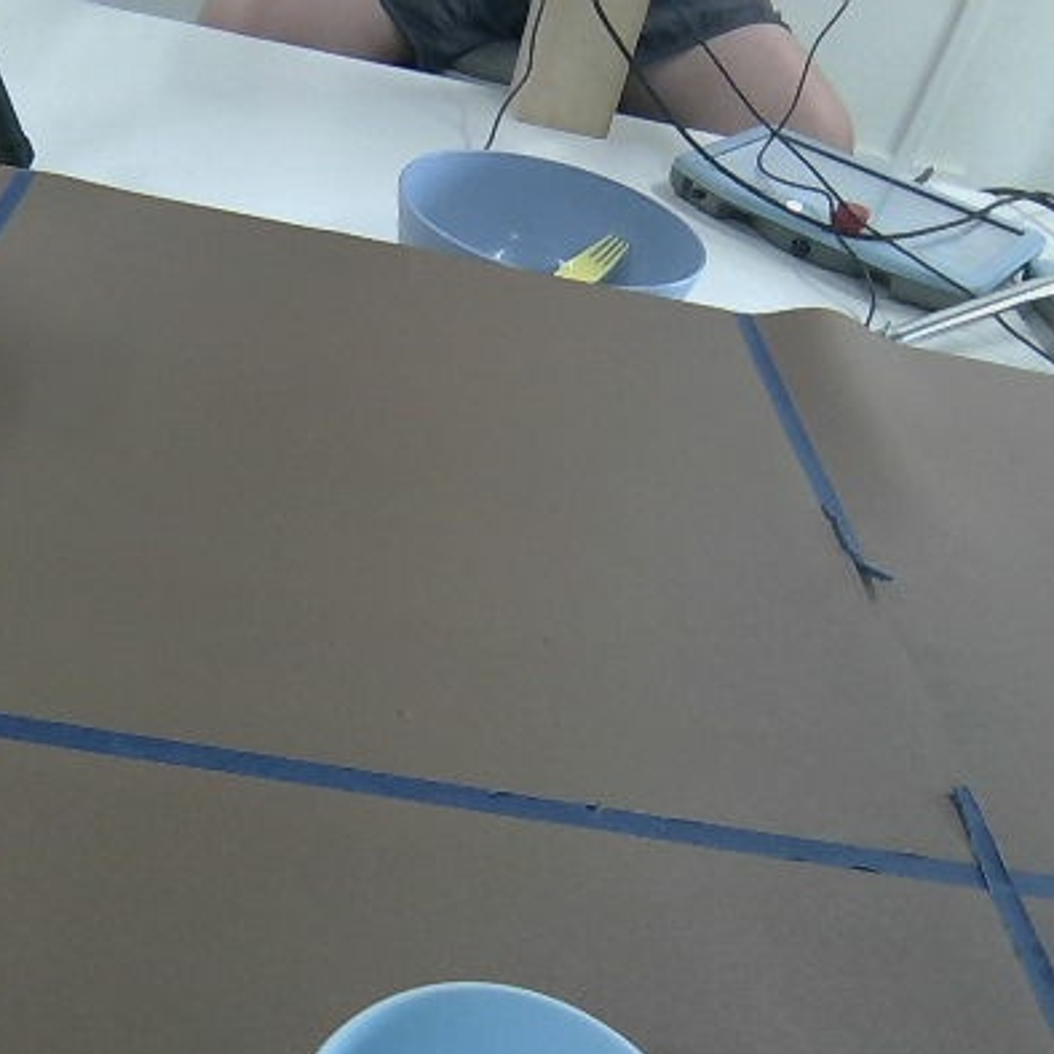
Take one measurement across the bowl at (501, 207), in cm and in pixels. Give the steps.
Real size ~ 19.5 cm
Opposite edges: (400, 187), (702, 248)
Size in the image = sqrt((702 - 400)**2 + (248 - 187)**2) = 308 px
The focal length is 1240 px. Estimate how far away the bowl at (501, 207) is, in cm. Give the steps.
Distance = focal length * real size / size in the image = 1240 * 19.5 / 308 = 78.5 cm
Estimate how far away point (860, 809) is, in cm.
41.1
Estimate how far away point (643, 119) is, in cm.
127.5
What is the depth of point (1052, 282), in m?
1.02
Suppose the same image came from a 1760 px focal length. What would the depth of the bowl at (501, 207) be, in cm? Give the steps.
Distance = focal length * real size / size in the image = 1760 * 19.5 / 308 = 111.4 cm
